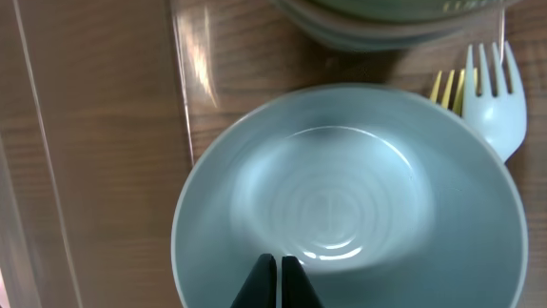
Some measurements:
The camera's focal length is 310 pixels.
the surface at <402, 212> distance to camera - 0.147 meters
more distant of the surface at <44, 219> / the surface at <428, 96> - The surface at <44, 219>
true distance the surface at <428, 205> to the surface at <428, 96> - 0.053 meters
distance from camera to the surface at <418, 165> - 0.140 meters
farther from camera (the surface at <100, 241> vs the surface at <428, 205>) - The surface at <100, 241>
